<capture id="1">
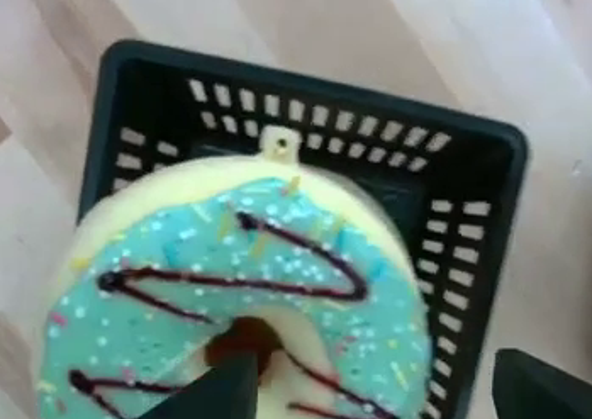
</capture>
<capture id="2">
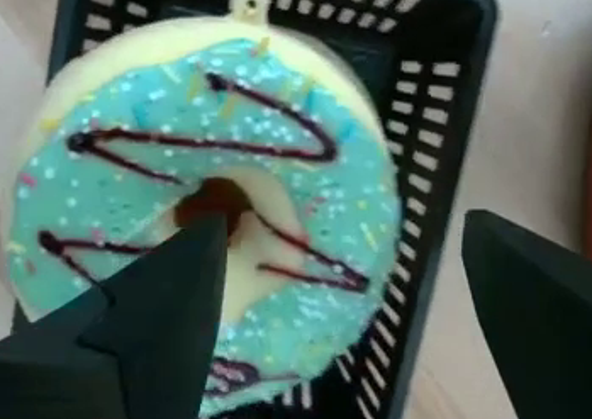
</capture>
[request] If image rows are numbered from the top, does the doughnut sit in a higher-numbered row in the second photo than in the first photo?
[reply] no
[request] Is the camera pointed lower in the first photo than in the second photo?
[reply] no
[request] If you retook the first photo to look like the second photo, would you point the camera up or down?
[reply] down
